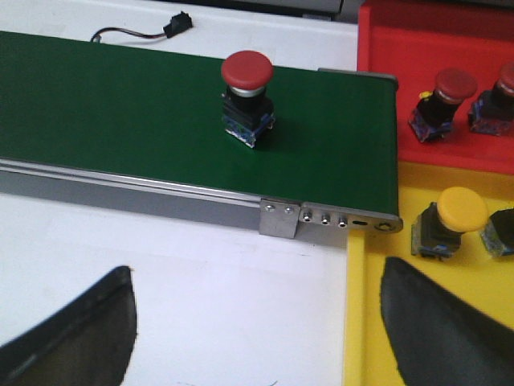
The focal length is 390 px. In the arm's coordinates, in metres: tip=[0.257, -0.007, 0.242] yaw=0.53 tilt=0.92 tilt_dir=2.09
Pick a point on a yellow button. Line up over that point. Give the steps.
Yellow button: at (463, 211)
Going straight down, the gripper lands at: (260, 381)
Gap right in the image ≈ 0.155 m
Gap up in the image ≈ 0.106 m
Image right, in the arm's axes = (cos(yaw), sin(yaw)) = (cos(0.53), sin(0.53)) = (0.863, 0.506)
Image up, in the arm's axes = (-sin(yaw), cos(yaw)) = (-0.506, 0.863)
Move = gap right * image right + gap up * image up = 0.155 * (0.863, 0.506) + 0.106 * (-0.506, 0.863) = (0.080, 0.170) m
Goal = tip + move = (0.257, -0.007) + (0.080, 0.170) = (0.337, 0.163) m
Distance to move = sqrt(0.080^2 + 0.170^2) = 0.188 m
Lined up before moving (within 0.02 m)? 0.188 >= 0.02, so no
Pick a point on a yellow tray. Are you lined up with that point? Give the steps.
Yellow tray: at (480, 279)
Going straight down, the gripper lands at: (260, 381)
Gap right in the image ≈ 0.196 m
Gap up in the image ≈ 0.079 m
Image right, in the arm's axes = (cos(yaw), sin(yaw)) = (cos(0.53), sin(0.53)) = (0.863, 0.506)
Image up, in the arm's axes = (-sin(yaw), cos(yaw)) = (-0.506, 0.863)
Move = gap right * image right + gap up * image up = 0.196 * (0.863, 0.506) + 0.079 * (-0.506, 0.863) = (0.129, 0.167) m
Goal = tip + move = (0.257, -0.007) + (0.129, 0.167) = (0.386, 0.160) m
Distance to move = sqrt(0.129^2 + 0.167^2) = 0.211 m
Lined up (within 0.02 m)? 0.211 >= 0.02, so no
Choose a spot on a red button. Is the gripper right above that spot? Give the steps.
Red button: at (246, 70)
Going straight down, the gripper lands at: (260, 381)
Gap right in the image ≈ -0.007 m
Gap up in the image ≈ 0.191 m
Image right, in the arm's axes = (cos(yaw), sin(yaw)) = (cos(0.53), sin(0.53)) = (0.863, 0.506)
Image up, in the arm's axes = (-sin(yaw), cos(yaw)) = (-0.506, 0.863)
Move = gap right * image right + gap up * image up = -0.007 * (0.863, 0.506) + 0.191 * (-0.506, 0.863) = (-0.103, 0.161) m
Goal = tip + move = (0.257, -0.007) + (-0.103, 0.161) = (0.154, 0.154) m
Distance to move = sqrt((-0.103)^2 + 0.161^2) = 0.191 m
Lined up (within 0.02 m)? 0.191 >= 0.02, so no
